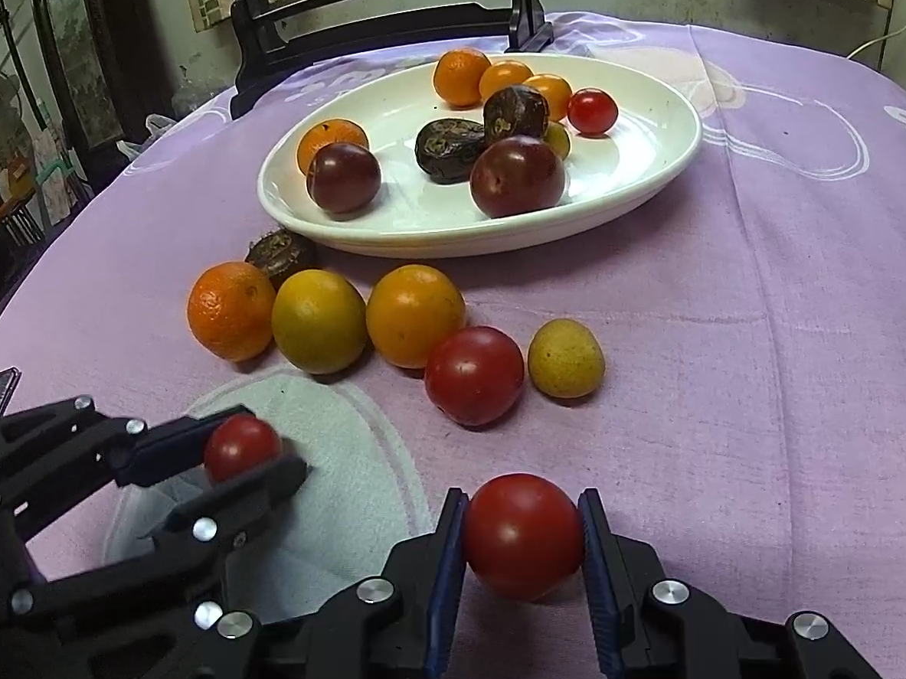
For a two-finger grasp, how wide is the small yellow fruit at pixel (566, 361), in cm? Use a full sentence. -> In reality, the small yellow fruit at pixel (566, 361) is 2.4 cm wide.
